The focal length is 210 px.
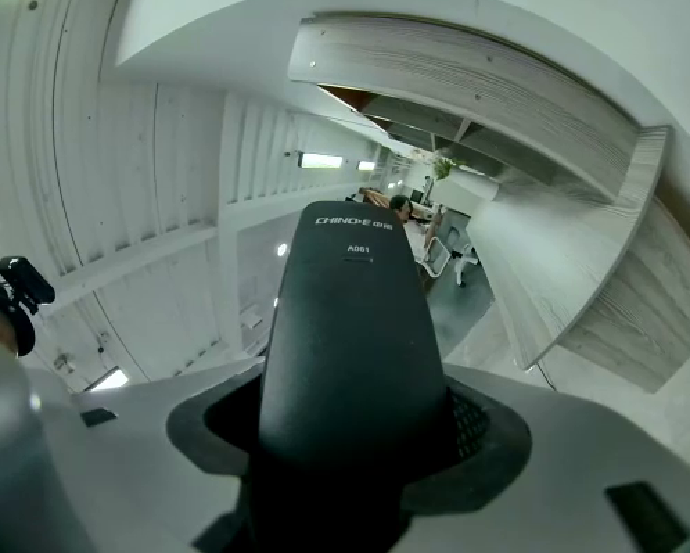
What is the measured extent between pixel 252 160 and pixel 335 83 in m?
2.21

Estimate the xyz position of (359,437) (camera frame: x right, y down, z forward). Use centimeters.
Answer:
(0.5, 5.4, 6.1)

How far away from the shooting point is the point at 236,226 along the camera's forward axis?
2.00m

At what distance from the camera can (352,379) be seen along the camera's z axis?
0.07 meters

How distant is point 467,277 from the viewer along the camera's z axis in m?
1.92

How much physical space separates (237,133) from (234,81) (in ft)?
3.20

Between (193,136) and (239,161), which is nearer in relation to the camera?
(193,136)

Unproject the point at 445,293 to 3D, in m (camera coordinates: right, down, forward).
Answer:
(1.248, 0.223, 2.460)

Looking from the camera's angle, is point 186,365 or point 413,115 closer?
point 413,115

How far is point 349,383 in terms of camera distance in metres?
0.07

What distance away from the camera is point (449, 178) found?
0.82m

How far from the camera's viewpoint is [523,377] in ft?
3.14

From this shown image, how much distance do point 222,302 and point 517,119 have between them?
2830 mm

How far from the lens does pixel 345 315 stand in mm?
86

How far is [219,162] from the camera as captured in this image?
1466mm

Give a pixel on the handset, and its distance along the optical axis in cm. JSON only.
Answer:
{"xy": [354, 329], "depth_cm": 8.3}

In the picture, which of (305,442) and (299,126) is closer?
(305,442)

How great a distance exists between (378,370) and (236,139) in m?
2.35
